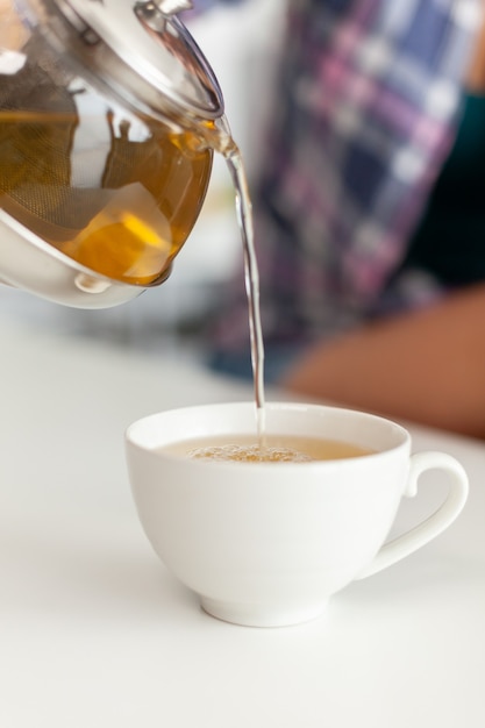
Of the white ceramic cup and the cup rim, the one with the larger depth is the cup rim.
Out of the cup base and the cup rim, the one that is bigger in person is the cup rim.
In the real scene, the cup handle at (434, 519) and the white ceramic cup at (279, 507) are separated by 7.3 centimetres, point to point.
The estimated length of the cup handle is 5.3 centimetres.
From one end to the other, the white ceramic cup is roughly 10.8 centimetres.
